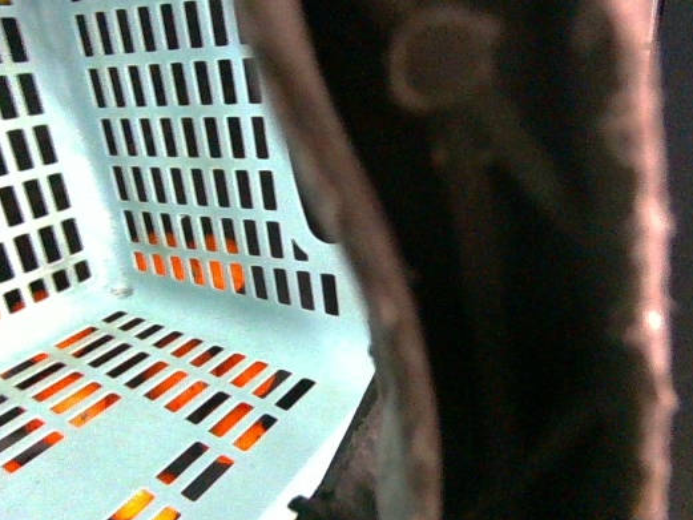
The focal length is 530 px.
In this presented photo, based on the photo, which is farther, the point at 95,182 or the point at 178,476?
the point at 95,182

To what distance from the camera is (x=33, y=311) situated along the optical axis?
302 mm

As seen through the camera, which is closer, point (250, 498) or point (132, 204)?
point (250, 498)

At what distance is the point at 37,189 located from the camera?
29.2 centimetres

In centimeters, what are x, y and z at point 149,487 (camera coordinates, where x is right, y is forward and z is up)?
(-7.9, 21.7, -9.1)

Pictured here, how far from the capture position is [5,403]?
26.8 cm

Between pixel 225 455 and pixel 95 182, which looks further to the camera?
pixel 95 182

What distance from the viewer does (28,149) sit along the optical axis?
0.285m

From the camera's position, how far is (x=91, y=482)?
0.221 m

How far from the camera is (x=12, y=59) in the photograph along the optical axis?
27.2cm

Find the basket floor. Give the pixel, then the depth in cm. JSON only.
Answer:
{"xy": [95, 459], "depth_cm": 23.1}

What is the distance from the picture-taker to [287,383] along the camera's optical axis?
26.3 cm

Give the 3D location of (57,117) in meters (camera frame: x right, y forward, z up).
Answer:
(-0.156, 0.292, 0.077)

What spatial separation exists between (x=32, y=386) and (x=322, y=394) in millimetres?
151

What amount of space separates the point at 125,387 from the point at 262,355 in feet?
0.224

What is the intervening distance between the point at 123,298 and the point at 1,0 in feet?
0.554

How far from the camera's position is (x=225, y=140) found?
27.0cm

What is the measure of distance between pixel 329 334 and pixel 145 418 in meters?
0.096
